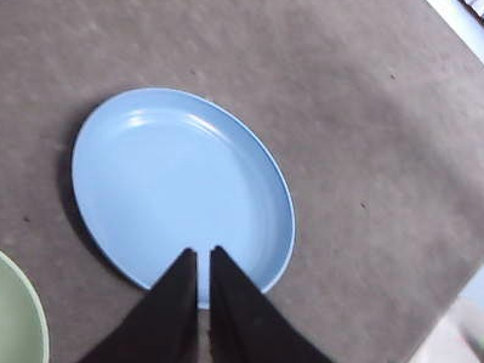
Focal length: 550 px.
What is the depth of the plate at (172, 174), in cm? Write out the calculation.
Real size ≈ 19.7 cm
Edges: (73, 157), (293, 235)
Size in the image = sqrt((293 - 73)^2 + (235 - 157)^2) = 233 px
Distance from the camera = focal length * real size / size in the image = 550 * 19.7 / 233 = 46.5 cm
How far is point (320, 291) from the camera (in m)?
0.48
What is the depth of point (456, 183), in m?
0.69
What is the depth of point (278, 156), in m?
0.56
